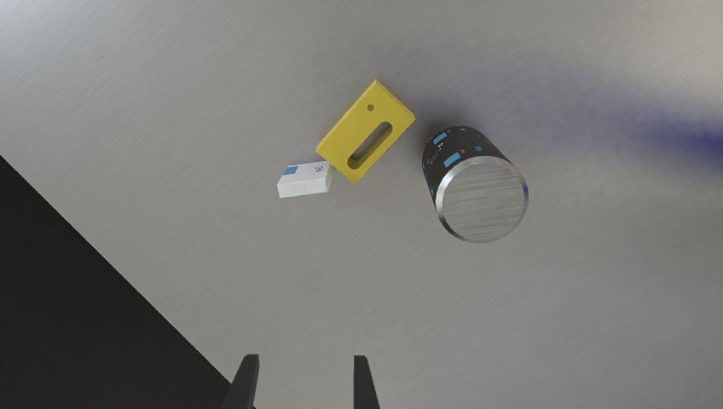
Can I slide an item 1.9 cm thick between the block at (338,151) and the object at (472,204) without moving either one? Yes
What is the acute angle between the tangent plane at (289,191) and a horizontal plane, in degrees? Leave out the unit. 0
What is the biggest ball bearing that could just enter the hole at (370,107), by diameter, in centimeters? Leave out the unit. 0.6
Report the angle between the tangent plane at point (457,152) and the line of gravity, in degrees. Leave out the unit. 0
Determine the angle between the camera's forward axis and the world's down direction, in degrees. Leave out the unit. 19
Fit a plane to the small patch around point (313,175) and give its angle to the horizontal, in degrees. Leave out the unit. 89
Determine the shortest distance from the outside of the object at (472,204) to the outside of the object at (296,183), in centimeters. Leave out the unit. 8.3
